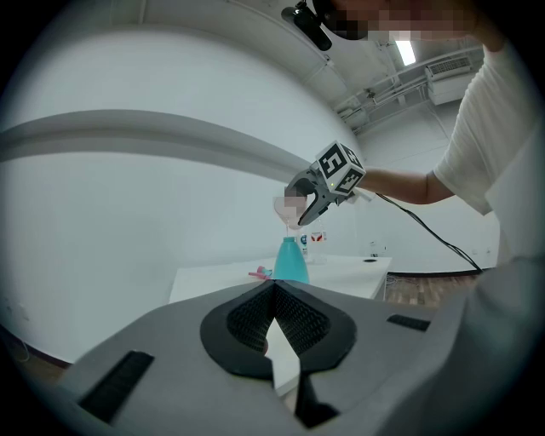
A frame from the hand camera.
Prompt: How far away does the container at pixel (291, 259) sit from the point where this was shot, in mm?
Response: 250 mm

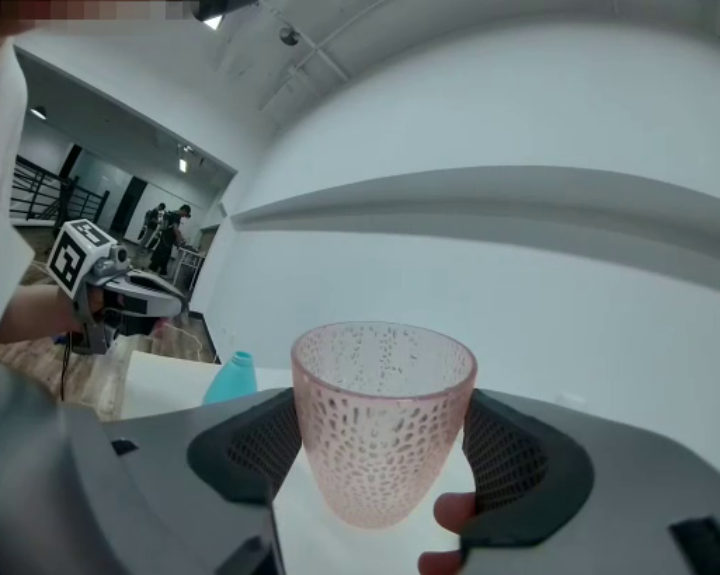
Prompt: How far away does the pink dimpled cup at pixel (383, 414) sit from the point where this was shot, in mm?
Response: 58 mm

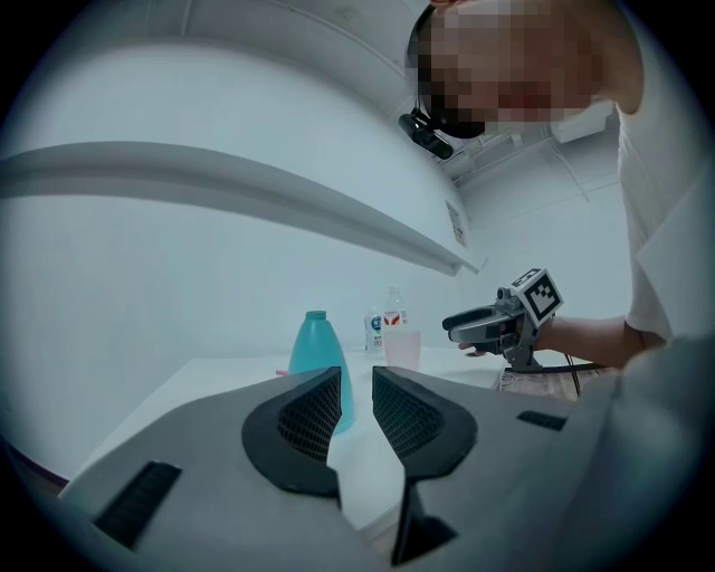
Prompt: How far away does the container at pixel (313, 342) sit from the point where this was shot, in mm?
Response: 177 mm

